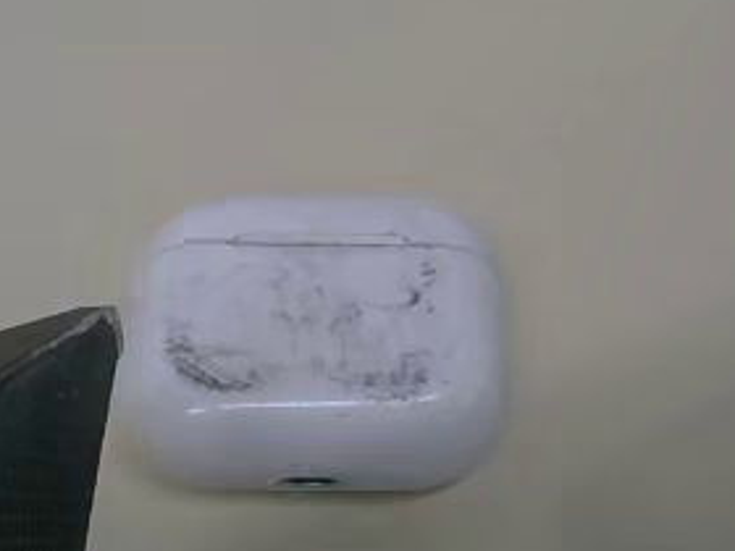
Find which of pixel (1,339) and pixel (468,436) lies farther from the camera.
pixel (468,436)
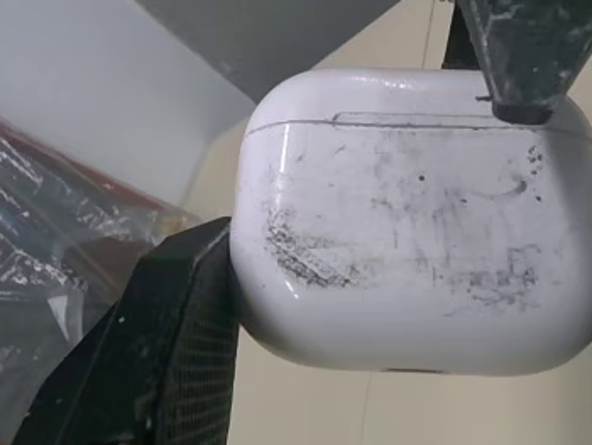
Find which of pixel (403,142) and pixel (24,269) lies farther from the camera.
pixel (24,269)
